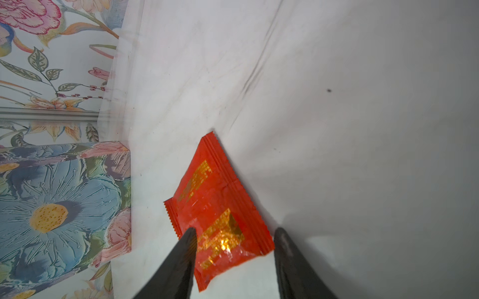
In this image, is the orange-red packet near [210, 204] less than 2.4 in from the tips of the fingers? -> Yes.
